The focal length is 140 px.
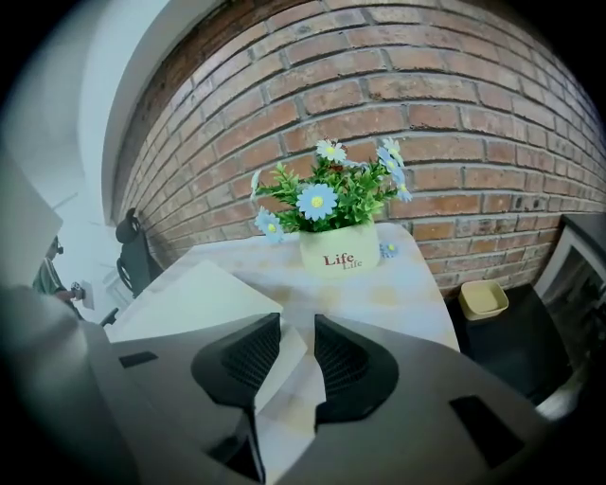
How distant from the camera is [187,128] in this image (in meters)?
0.280

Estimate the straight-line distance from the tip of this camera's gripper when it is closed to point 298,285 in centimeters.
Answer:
11.5

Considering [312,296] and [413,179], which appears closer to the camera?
[312,296]

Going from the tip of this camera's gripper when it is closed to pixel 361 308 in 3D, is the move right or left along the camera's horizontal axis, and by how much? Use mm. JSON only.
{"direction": "right", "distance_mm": 79}

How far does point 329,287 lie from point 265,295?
0.105 metres

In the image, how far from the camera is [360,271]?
0.621 feet

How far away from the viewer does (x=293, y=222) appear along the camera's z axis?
0.177 metres

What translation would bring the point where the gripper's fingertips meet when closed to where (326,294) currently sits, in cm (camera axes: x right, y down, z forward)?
(4.2, 1.8, 8.4)

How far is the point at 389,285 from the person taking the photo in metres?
0.166

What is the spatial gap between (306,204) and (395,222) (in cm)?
25.8

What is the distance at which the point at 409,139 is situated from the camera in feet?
0.627

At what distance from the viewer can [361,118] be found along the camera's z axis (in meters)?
0.199

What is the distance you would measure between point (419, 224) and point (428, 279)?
176mm

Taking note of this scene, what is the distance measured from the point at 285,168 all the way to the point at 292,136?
0.067 m

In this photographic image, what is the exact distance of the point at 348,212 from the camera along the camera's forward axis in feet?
0.544

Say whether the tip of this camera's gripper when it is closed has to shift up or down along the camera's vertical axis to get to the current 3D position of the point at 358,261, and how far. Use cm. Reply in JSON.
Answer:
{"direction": "up", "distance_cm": 2.7}

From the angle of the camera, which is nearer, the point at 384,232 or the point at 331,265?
the point at 331,265

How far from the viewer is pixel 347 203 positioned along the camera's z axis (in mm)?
153

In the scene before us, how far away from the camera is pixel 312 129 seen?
0.763 feet

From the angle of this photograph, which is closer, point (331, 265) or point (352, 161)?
point (331, 265)

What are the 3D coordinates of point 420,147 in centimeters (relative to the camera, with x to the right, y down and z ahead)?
(22.3, -17.8, 19.0)

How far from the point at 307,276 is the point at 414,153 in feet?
0.993

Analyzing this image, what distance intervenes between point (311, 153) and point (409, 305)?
29.9cm

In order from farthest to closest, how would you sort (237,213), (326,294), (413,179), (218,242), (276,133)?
1. (218,242)
2. (237,213)
3. (276,133)
4. (413,179)
5. (326,294)

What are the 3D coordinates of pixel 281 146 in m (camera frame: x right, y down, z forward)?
(-0.041, -0.203, 0.266)

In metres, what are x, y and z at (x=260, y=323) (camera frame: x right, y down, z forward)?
(-0.028, 0.057, 0.091)

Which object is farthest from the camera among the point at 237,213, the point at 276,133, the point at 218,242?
the point at 218,242
